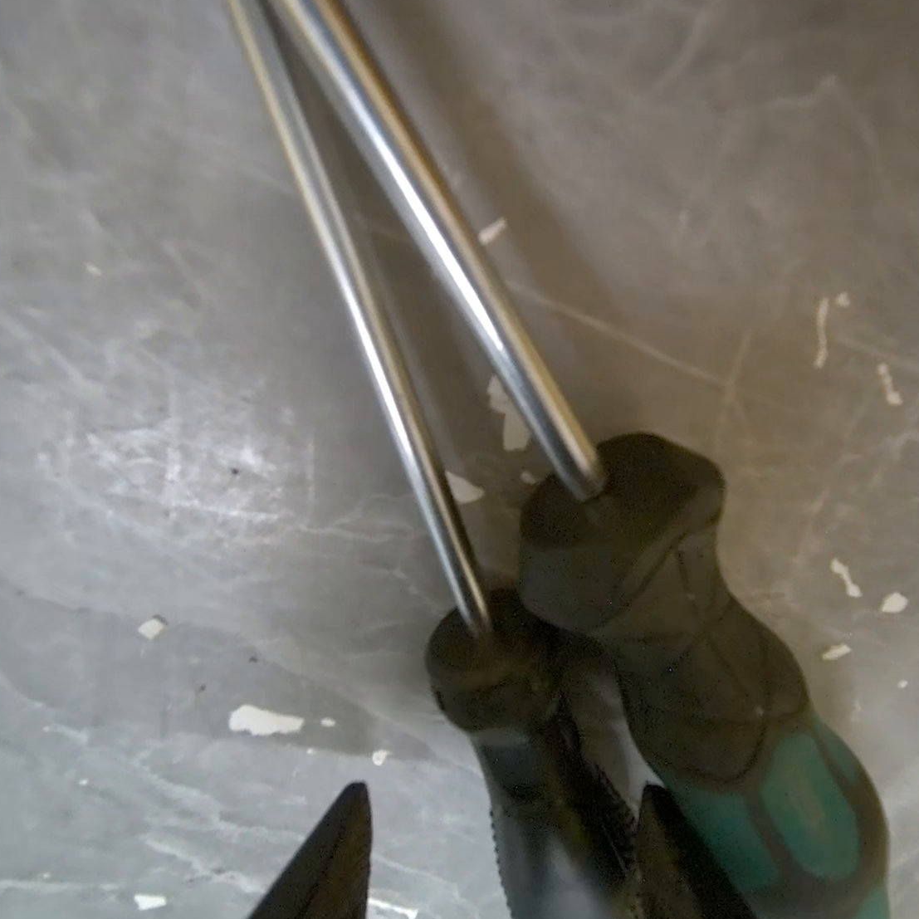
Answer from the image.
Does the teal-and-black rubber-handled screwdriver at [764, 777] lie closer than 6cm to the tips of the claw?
yes
